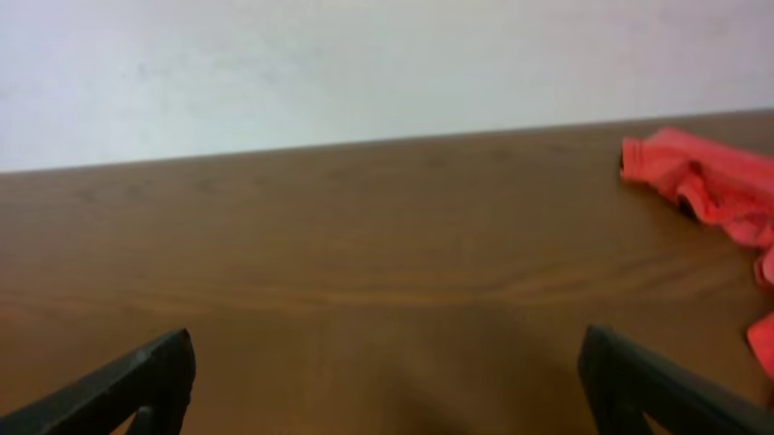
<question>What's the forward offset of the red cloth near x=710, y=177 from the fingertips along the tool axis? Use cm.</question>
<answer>28.3cm</answer>
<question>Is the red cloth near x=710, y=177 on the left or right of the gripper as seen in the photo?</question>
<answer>Right</answer>
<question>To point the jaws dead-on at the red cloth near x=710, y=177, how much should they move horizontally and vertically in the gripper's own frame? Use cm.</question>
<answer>31.0cm right, 4.9cm down</answer>
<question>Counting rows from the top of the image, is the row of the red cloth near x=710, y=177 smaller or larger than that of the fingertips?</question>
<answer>Smaller</answer>
